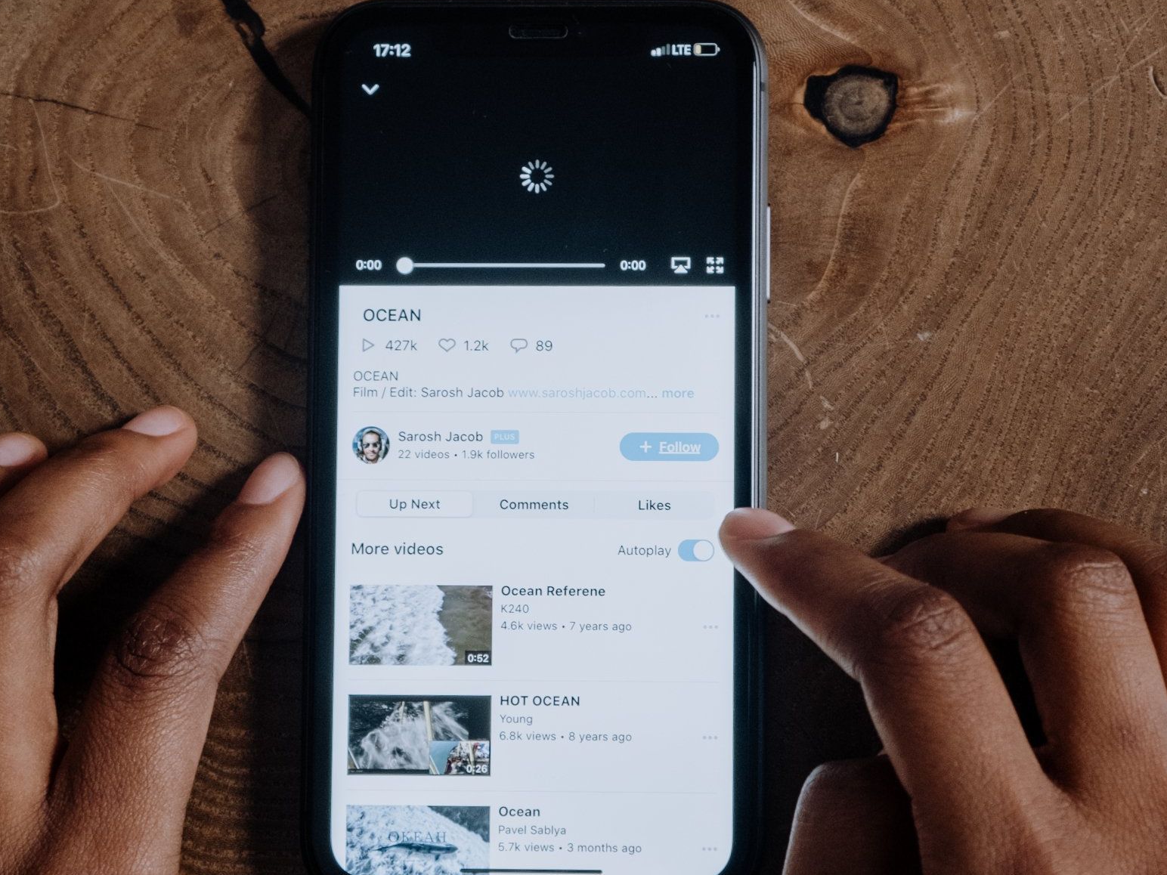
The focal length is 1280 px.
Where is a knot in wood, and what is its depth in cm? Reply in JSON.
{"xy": [852, 103], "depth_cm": 20.3}
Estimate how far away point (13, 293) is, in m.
0.205
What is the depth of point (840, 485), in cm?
20.1
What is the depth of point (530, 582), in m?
0.195
